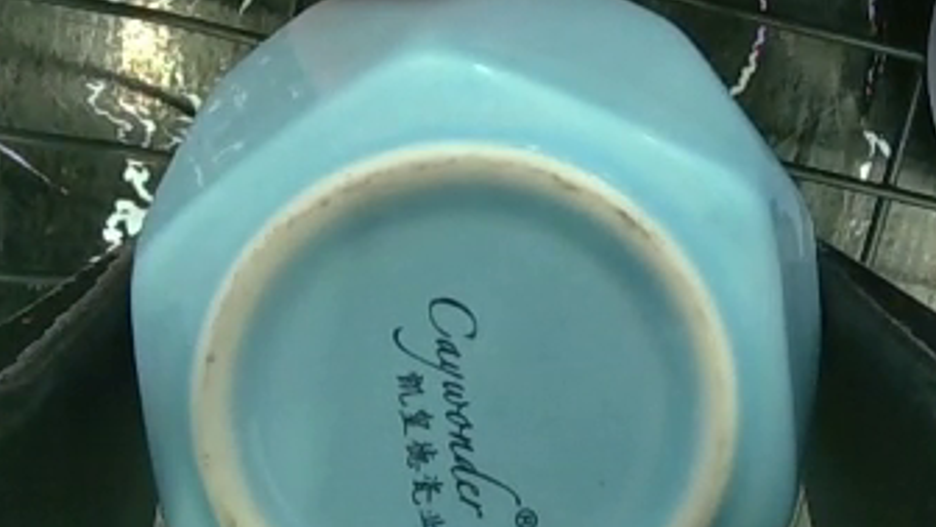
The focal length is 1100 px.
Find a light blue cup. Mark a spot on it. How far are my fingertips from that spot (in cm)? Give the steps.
Where the fingertips would meet: pixel (485, 260), depth: about 14.9 cm
Light blue cup: pixel (477, 330), depth: about 9.7 cm
Ahead = object depth - fingertip depth = 9.7 - 14.9 = -5.2 cm
Right of the fingertips: about 0.0 cm
Down from the fingertips: about -0.1 cm
Total distance = sqrt(ahead^2 + right^2 + down^2) = sqrt((-5.2)^2 + 0.0^2 + (-0.1)^2) = 5.2 cm
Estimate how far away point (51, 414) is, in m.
0.098
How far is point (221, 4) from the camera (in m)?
0.222
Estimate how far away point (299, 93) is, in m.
0.104
